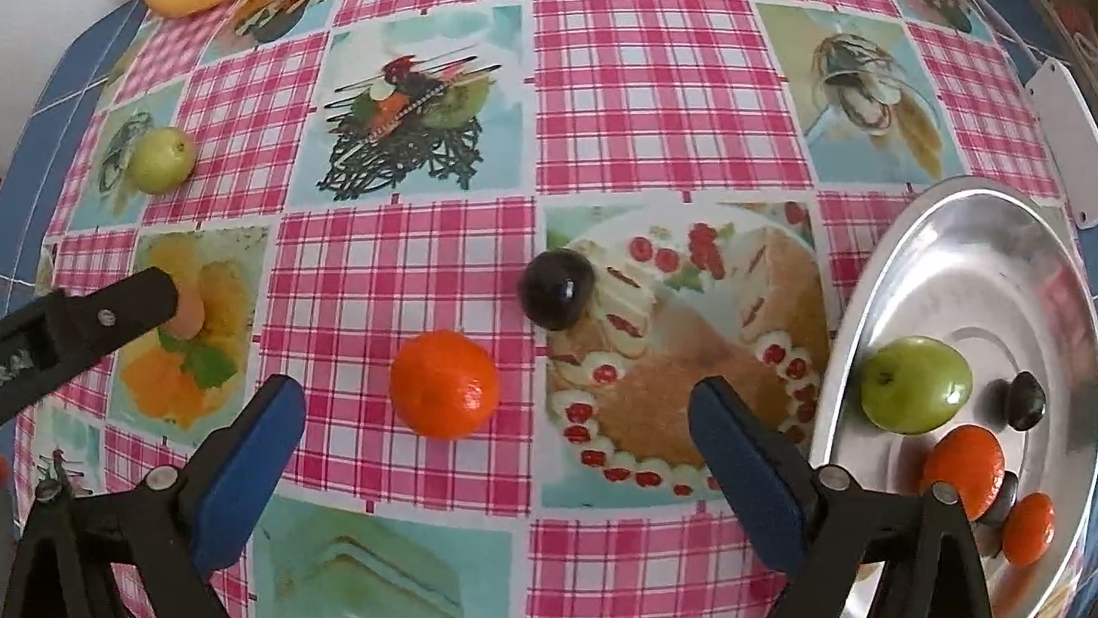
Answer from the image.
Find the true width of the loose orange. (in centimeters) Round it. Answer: 4 cm
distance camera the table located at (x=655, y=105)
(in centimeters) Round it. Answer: 19 cm
